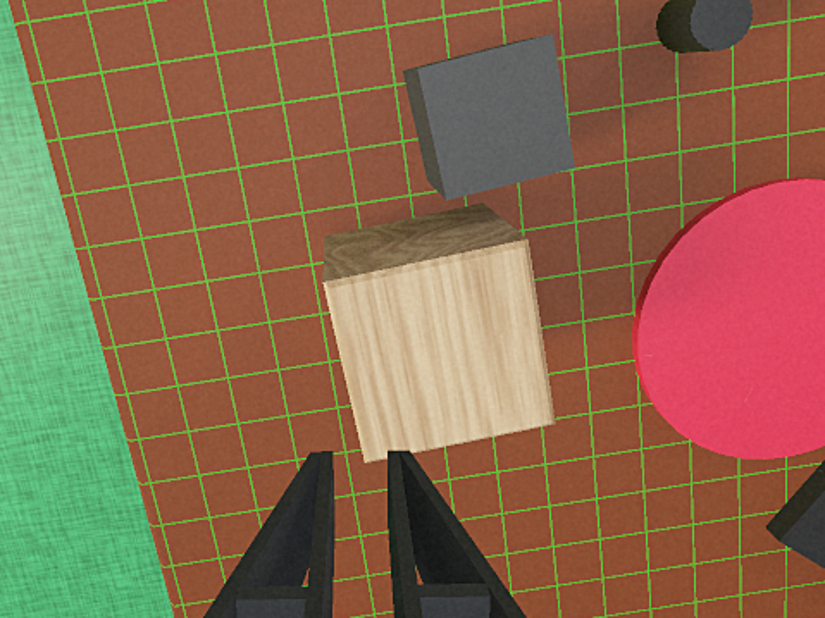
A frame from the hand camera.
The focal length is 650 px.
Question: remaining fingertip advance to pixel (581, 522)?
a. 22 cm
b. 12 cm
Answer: b.

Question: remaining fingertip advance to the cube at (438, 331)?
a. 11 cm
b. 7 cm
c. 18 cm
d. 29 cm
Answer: b.

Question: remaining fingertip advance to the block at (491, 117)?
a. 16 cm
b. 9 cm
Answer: b.

